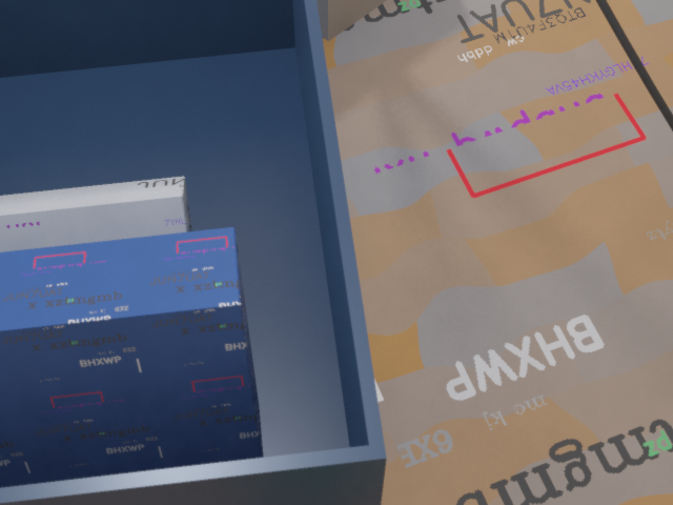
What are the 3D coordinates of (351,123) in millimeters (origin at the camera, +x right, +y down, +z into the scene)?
(11, -97, 820)

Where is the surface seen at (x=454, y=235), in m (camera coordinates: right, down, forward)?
(0.083, -0.012, 0.772)

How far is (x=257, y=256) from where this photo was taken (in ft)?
2.495

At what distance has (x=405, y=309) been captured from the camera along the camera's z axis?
2.440 ft

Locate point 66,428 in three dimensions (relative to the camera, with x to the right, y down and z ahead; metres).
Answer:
(-0.151, 0.098, 0.607)

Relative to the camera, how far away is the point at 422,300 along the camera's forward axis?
2.451 feet

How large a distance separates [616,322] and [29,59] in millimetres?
471

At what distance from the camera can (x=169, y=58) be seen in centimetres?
84.4

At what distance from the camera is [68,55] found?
826 mm

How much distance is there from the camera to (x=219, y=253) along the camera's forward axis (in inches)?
22.99

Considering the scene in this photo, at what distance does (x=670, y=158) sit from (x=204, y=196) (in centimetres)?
34.1

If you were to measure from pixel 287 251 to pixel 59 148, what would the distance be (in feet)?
0.632

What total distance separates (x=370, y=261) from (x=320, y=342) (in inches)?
2.85

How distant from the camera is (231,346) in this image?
1.892ft

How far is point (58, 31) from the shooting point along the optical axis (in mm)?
801

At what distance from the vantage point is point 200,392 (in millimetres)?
599

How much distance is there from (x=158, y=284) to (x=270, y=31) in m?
0.325
